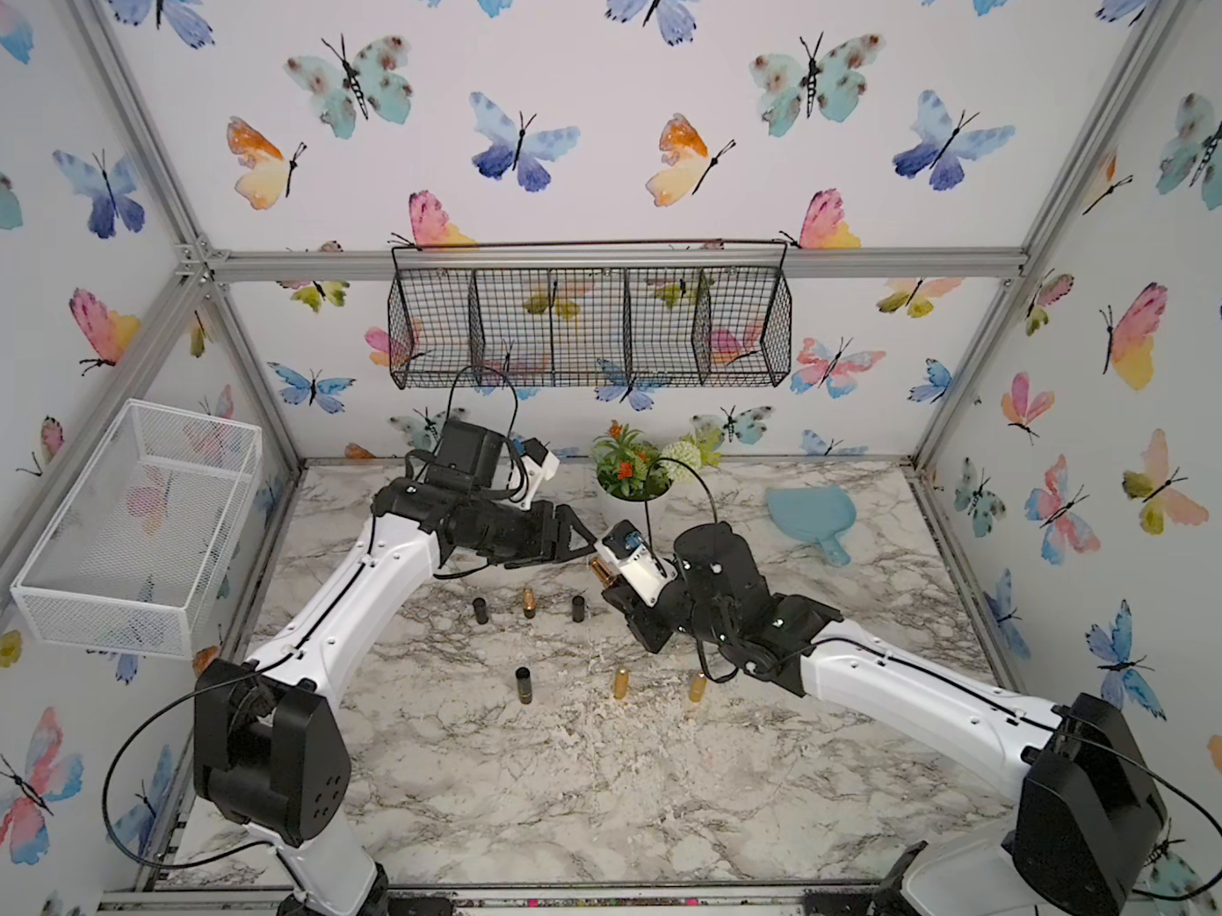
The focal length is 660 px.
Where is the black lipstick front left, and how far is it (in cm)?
(525, 689), 90.5 cm
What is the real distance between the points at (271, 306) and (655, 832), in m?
0.937
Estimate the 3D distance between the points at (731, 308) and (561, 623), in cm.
54.1
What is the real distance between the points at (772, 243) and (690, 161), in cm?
17.4
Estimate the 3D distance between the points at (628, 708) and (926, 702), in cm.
48.8
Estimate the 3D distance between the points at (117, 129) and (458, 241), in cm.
41.9
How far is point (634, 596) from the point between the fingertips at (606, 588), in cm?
9.7
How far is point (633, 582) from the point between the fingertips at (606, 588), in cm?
10.3
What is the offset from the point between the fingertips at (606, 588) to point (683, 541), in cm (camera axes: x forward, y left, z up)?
-16.5, -6.7, 6.3
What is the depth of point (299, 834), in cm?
46.2
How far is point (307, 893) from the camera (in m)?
0.590
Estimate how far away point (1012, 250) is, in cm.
95.9
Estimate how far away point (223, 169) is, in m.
0.867
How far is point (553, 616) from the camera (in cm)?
102.4
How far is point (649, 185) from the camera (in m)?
0.894
